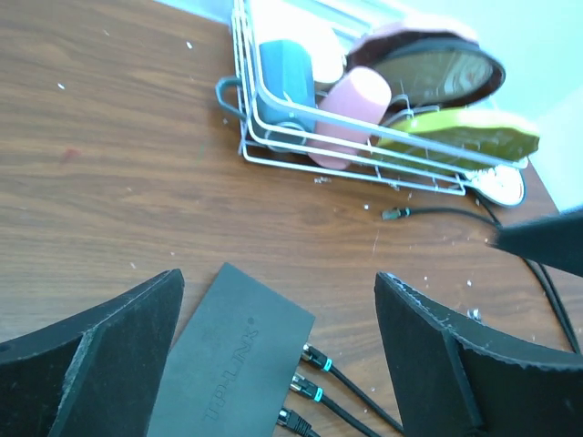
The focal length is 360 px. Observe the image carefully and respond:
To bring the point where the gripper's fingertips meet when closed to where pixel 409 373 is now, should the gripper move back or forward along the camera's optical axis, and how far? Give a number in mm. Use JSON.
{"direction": "back", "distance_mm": 43}

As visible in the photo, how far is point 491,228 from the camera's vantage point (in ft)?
1.919

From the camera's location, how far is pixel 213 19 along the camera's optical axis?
531mm

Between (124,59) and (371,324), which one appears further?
(124,59)

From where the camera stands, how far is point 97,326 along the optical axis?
0.285 feet

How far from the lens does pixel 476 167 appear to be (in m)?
0.491

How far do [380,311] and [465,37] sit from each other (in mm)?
442

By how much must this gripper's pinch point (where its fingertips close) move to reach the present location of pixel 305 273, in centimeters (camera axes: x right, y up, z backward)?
(1.7, -3.2, -23.4)

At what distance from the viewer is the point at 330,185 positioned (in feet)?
1.526

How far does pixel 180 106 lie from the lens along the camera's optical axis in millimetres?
420

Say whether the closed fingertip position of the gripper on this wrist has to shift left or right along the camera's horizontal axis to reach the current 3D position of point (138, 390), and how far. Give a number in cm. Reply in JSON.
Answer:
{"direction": "left", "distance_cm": 4.0}

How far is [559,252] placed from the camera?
201 millimetres

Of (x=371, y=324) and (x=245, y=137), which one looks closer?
(x=371, y=324)

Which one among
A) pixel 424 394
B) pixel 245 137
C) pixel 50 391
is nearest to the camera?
pixel 50 391

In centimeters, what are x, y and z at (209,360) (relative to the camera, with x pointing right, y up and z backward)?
(-6.9, -10.8, -27.4)

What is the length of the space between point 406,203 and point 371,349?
0.232 meters

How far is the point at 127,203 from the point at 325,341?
23.3 centimetres

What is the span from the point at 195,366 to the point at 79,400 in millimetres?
206

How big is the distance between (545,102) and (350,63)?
0.584 meters

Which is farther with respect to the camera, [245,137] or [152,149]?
[245,137]

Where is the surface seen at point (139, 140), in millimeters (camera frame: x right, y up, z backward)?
(-166, 85, -373)

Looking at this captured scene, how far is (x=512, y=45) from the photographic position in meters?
0.658

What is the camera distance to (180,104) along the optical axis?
42.1 cm

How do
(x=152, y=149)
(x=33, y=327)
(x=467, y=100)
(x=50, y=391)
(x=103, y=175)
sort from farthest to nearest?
(x=467, y=100), (x=152, y=149), (x=103, y=175), (x=33, y=327), (x=50, y=391)

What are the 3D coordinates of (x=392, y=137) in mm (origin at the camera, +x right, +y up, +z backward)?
(104, 92, -389)

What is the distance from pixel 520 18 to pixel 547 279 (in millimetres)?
449

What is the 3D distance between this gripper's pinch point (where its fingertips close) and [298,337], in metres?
0.185
